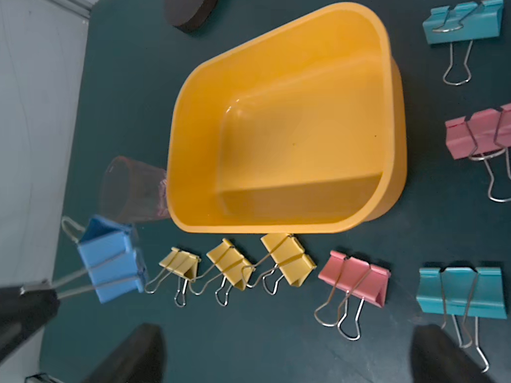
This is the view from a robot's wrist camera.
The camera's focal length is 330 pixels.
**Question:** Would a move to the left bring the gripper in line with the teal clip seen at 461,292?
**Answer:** no

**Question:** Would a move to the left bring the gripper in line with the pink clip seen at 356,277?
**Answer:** no

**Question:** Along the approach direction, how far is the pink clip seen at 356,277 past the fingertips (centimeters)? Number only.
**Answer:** 13.8

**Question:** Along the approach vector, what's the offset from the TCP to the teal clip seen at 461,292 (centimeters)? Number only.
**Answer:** 10.2

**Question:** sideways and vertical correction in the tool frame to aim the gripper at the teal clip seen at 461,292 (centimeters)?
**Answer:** right by 12.2 / down by 9.0

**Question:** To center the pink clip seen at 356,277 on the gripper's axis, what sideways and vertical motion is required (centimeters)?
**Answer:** right by 6.1 / down by 11.4

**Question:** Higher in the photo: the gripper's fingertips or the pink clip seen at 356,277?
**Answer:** the pink clip seen at 356,277

